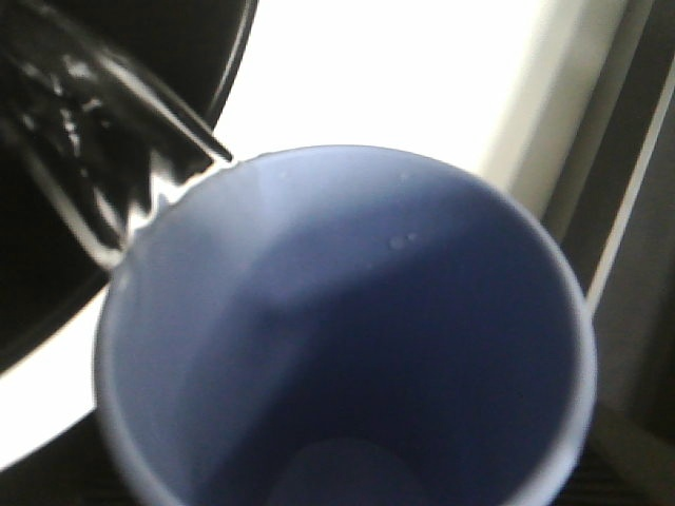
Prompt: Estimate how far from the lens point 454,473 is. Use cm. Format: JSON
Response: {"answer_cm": 8.3}

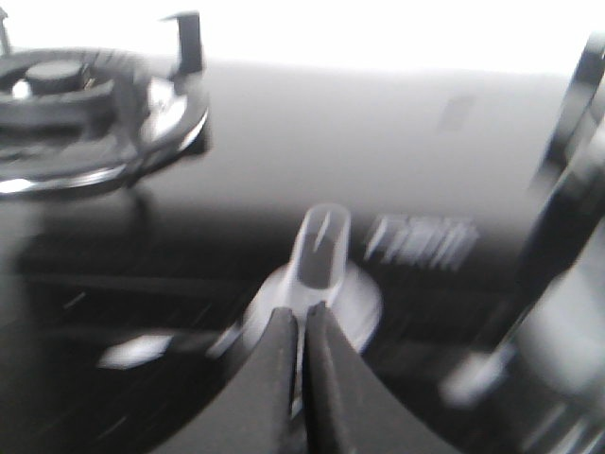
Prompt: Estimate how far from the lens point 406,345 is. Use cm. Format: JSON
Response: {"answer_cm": 16.8}

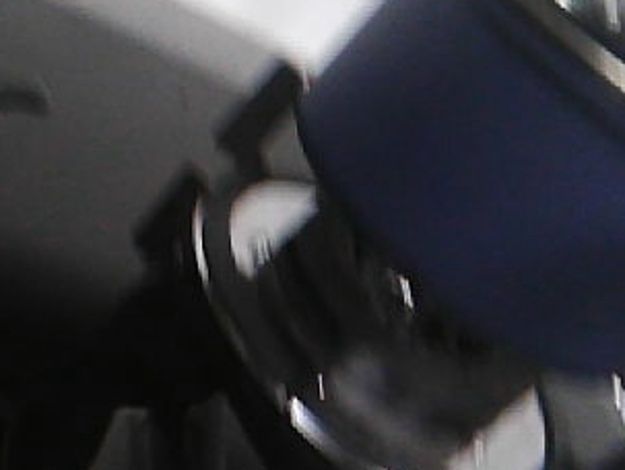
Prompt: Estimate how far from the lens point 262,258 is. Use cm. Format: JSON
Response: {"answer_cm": 38.8}

